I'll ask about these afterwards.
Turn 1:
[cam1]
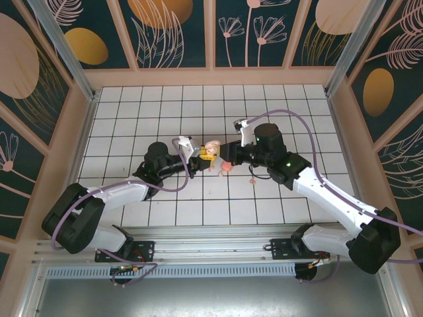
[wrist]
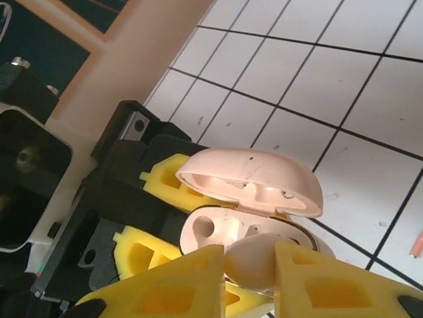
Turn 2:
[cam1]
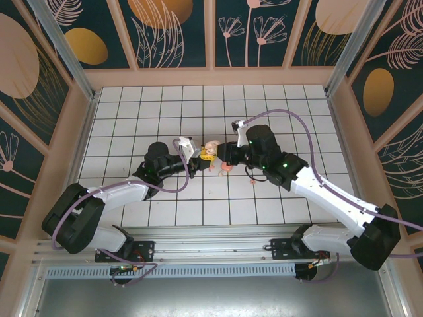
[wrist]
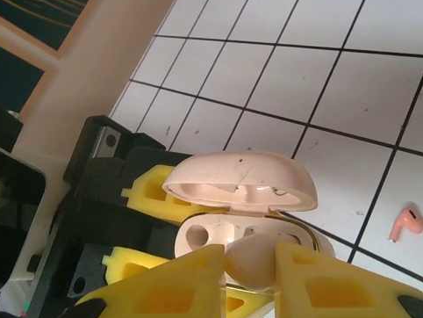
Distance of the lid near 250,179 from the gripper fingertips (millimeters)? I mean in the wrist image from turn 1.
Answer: 22
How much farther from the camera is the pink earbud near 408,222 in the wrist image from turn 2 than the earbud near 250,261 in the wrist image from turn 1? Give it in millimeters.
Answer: 195
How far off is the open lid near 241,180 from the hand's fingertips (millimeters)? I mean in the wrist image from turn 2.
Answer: 22
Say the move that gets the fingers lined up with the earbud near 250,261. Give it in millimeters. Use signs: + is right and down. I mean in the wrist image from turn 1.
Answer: [0, -5]
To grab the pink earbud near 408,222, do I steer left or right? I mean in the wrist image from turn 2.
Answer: right
